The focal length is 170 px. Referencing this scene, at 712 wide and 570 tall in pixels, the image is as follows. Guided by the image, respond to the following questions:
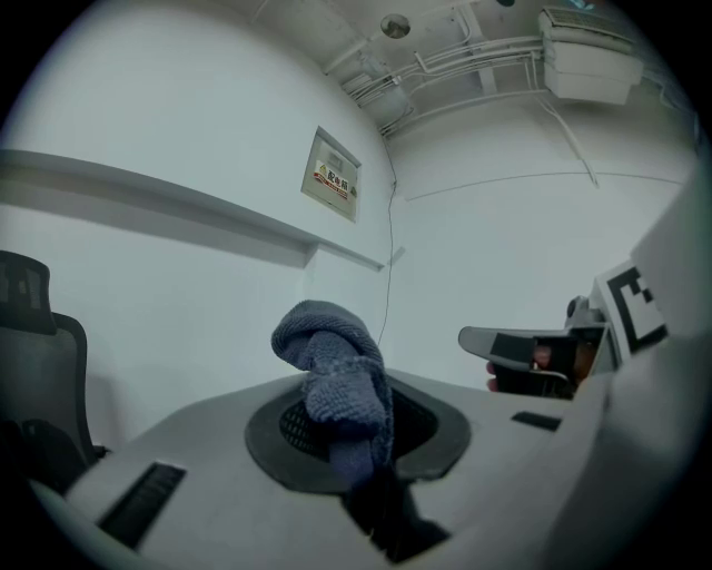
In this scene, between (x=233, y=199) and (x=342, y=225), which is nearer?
(x=233, y=199)

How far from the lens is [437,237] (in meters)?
1.220

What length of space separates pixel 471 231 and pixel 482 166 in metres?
0.604

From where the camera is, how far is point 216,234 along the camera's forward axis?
0.578m

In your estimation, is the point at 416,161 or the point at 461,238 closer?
the point at 461,238

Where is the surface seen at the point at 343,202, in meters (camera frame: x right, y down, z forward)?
(-0.087, -0.548, 1.046)

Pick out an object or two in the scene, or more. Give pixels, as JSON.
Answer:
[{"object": "cloth", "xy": [337, 383]}]

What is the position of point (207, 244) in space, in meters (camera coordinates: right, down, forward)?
(-0.617, -0.167, 0.553)

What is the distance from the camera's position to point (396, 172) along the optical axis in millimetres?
1488

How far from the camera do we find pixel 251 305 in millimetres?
715

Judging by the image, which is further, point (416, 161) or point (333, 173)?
point (416, 161)

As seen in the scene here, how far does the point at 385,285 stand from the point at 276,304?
36.01 inches

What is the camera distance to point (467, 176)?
1087 millimetres

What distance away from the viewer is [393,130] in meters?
1.422

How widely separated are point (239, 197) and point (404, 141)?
5.893 feet

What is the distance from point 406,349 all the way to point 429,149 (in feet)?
6.058

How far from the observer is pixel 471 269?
1.053 m

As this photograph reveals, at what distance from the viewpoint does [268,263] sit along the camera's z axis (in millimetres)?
783
